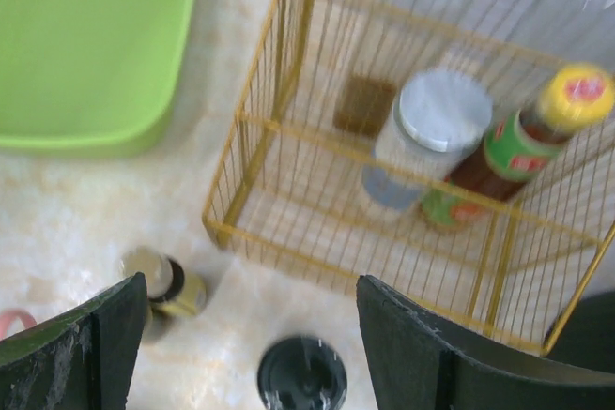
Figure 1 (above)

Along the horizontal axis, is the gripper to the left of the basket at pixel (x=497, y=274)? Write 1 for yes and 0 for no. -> 1
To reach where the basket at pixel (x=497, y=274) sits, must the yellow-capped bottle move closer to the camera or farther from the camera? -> farther
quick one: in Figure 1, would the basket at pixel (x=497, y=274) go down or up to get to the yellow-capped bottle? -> up
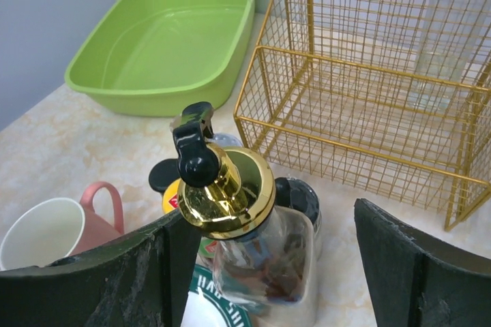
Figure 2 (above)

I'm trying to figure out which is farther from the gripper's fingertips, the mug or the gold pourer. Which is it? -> the mug
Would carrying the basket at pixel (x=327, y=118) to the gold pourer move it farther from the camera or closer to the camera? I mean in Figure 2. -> closer
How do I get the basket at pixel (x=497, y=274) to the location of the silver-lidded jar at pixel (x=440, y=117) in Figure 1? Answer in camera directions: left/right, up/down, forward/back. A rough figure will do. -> left: 0.11 m / up: 0.11 m / back: 0.12 m
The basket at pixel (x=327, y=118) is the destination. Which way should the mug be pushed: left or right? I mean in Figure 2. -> right
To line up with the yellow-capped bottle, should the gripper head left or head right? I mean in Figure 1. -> right
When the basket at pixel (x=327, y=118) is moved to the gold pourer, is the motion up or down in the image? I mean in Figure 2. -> down
